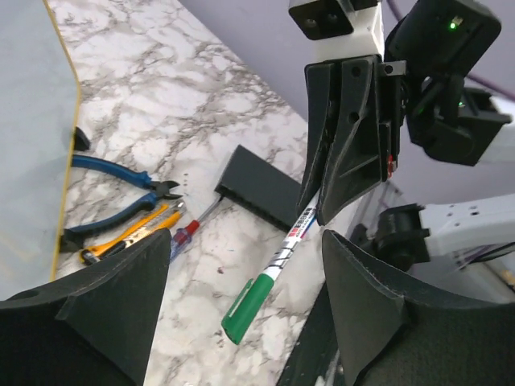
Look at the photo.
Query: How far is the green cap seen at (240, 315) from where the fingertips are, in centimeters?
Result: 5.3
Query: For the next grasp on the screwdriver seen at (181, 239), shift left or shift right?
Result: left
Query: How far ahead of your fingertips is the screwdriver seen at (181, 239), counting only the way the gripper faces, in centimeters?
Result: 13.3
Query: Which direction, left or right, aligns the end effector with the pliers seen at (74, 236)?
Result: left
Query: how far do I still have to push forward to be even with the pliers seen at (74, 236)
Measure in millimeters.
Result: 98
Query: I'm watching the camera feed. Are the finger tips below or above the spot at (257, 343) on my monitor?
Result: above
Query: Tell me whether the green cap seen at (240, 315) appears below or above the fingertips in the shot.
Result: below
